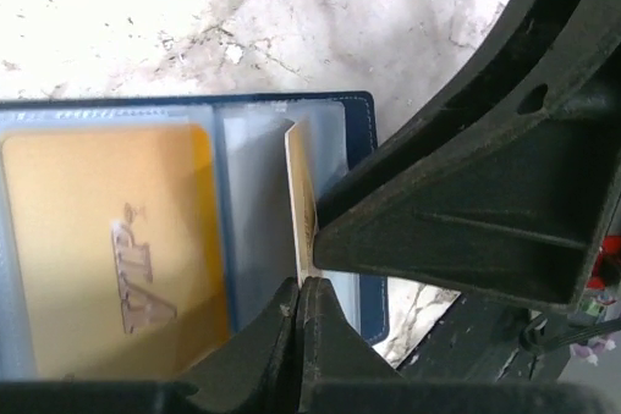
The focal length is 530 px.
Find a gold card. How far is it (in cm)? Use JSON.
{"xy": [109, 186], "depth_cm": 13.6}
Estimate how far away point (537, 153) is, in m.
0.14
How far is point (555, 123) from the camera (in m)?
0.14
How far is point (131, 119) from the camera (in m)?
0.14
